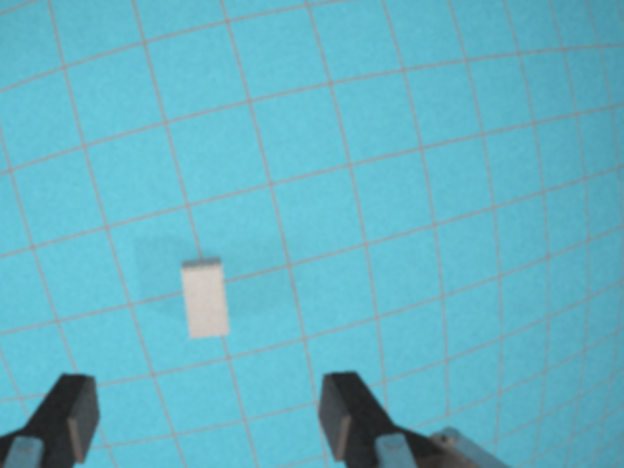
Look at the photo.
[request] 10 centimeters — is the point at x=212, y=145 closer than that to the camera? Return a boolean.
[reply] False
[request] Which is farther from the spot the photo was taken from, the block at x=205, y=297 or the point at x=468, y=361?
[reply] point at x=468, y=361
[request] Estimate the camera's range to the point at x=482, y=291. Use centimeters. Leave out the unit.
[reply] 26.2
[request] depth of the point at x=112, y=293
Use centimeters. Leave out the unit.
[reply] 21.1
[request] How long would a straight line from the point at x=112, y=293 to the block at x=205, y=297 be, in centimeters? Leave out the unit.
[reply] 5.2
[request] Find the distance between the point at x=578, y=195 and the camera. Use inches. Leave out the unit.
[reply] 10.7
